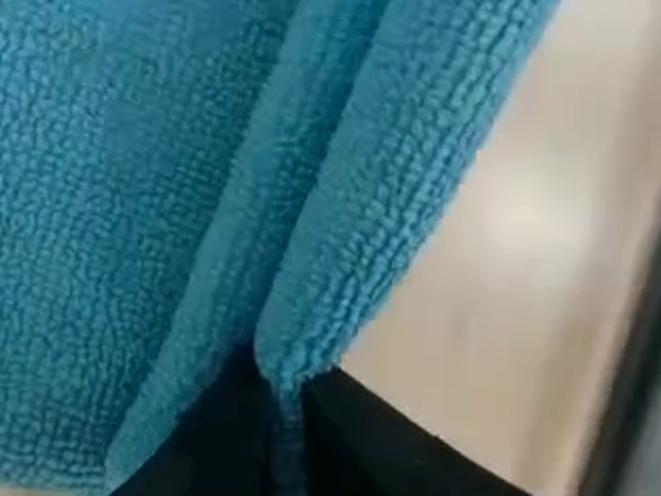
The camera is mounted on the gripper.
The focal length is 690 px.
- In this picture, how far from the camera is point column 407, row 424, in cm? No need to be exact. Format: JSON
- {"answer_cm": 8}
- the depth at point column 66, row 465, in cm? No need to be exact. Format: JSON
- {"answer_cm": 12}
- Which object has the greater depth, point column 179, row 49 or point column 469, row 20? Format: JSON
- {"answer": "point column 179, row 49"}
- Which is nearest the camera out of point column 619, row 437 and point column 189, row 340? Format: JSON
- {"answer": "point column 189, row 340"}
